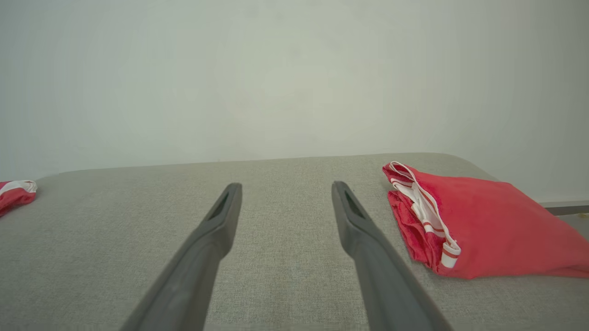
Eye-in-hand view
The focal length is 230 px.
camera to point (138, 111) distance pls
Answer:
I'd estimate 66.0 centimeters.
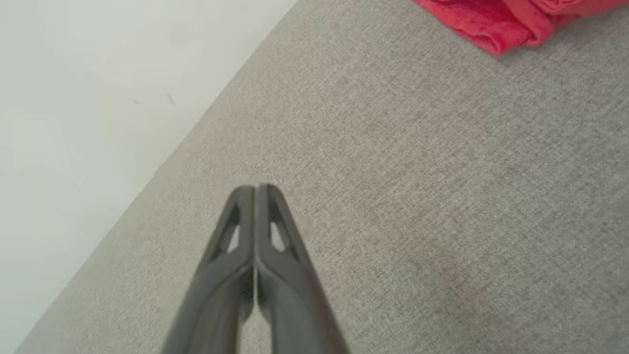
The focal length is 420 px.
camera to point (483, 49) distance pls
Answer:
I'd estimate 21.1 centimeters.
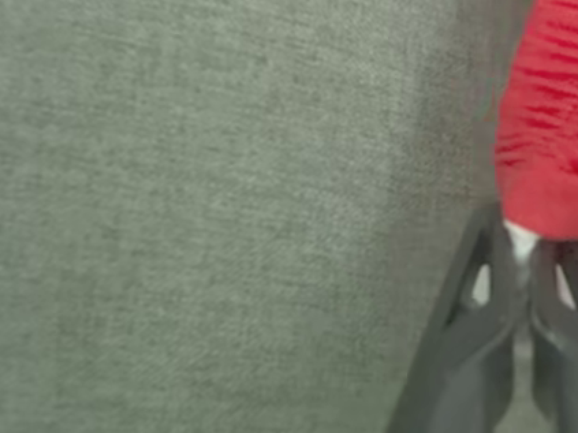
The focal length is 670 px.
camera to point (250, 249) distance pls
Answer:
I'd estimate 12.1 centimeters.
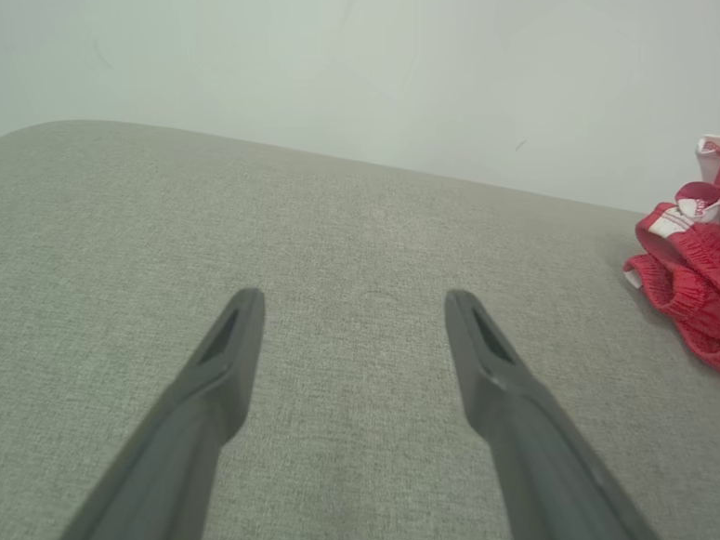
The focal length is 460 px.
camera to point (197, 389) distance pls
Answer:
I'd estimate 7.6 centimeters.
